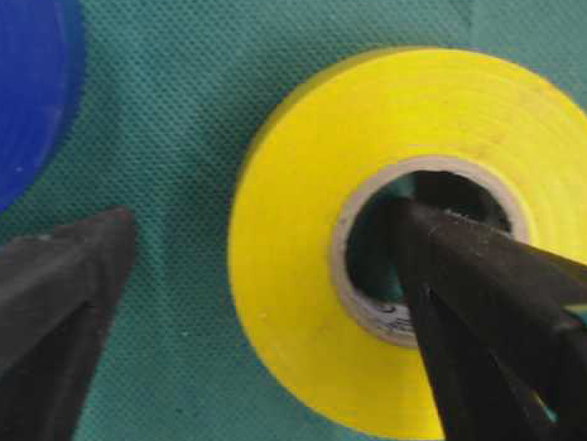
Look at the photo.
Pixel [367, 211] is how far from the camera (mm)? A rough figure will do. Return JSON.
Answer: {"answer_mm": 155}
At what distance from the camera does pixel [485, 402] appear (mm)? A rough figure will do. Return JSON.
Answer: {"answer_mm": 131}
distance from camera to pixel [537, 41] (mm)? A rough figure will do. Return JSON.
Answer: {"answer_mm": 157}
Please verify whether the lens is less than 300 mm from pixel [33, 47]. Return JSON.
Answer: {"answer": true}
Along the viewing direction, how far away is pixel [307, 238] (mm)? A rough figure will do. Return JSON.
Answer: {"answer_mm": 142}
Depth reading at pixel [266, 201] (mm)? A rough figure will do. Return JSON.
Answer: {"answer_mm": 139}
